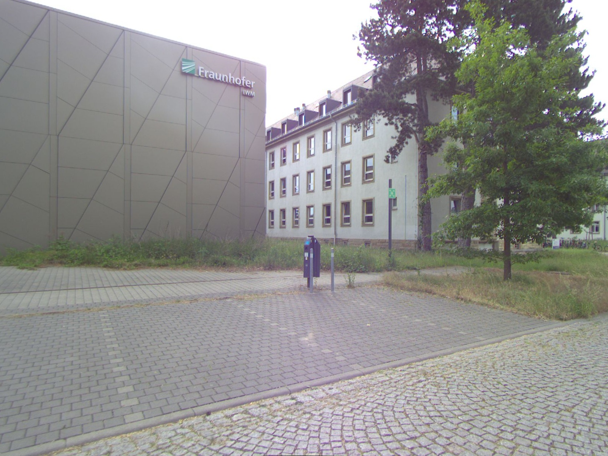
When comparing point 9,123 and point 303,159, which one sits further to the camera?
point 303,159

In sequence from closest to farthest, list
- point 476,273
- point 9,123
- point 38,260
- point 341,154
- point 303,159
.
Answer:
1. point 476,273
2. point 38,260
3. point 9,123
4. point 341,154
5. point 303,159

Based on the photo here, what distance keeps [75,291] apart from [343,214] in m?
27.5

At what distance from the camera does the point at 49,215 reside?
15193 mm

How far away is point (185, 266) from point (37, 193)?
287 inches

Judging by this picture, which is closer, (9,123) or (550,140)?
(550,140)

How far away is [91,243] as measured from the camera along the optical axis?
13861 mm

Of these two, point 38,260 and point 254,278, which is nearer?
point 254,278

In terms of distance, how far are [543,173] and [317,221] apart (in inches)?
1076

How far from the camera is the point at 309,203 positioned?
126ft

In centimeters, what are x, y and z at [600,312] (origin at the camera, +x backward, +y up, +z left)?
(-771, -167, -611)

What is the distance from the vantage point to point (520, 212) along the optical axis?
9539 mm

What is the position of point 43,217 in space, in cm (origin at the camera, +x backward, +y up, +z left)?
(-1506, 39, 1051)

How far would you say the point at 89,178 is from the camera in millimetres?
15964

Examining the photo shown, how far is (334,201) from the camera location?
34.6 metres

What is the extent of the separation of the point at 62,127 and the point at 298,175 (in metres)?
26.5

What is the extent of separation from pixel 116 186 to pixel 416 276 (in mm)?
13191

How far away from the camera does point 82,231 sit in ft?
51.8

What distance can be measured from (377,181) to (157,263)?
20.1m

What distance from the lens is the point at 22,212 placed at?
48.3ft

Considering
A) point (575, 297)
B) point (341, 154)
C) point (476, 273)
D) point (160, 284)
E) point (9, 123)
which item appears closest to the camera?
point (575, 297)

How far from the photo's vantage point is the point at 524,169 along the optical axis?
10.4 meters

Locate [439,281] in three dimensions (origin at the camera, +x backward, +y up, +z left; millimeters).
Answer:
(-10088, -1395, -3659)
